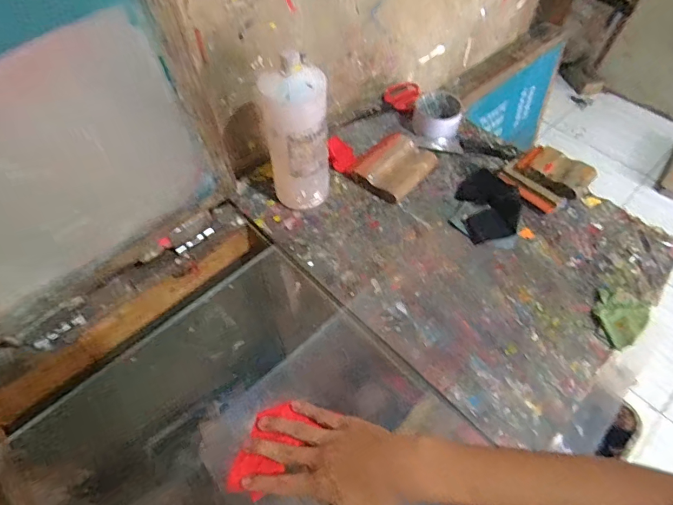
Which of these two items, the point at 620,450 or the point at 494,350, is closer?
the point at 494,350

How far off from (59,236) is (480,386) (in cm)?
52.3

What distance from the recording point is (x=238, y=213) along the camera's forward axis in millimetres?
664

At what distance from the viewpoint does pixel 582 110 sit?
5.509ft

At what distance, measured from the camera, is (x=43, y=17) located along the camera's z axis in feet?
1.055

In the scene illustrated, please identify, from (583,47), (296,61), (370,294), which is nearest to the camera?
(296,61)

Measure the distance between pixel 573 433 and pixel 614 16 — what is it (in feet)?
5.294

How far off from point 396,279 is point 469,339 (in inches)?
4.87

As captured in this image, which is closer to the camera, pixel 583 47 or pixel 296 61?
pixel 296 61

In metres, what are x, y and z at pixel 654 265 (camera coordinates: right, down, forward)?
(0.449, 0.018, 0.589)

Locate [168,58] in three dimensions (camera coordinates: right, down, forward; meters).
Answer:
(-0.160, -0.186, 0.402)

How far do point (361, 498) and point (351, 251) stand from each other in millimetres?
313

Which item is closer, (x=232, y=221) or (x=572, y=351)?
(x=572, y=351)

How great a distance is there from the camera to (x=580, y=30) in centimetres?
170.4

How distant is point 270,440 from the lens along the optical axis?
46.7 centimetres

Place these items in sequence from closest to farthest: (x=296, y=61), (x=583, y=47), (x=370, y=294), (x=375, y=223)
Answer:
(x=296, y=61), (x=370, y=294), (x=375, y=223), (x=583, y=47)

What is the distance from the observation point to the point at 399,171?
26.60 inches

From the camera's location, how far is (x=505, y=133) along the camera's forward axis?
1.156 meters

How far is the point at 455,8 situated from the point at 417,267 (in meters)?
0.579

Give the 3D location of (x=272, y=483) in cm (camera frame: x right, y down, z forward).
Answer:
(-6.4, 23.2, 43.9)

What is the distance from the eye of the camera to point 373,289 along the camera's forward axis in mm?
580

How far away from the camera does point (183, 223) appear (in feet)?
1.903

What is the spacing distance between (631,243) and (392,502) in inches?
19.66
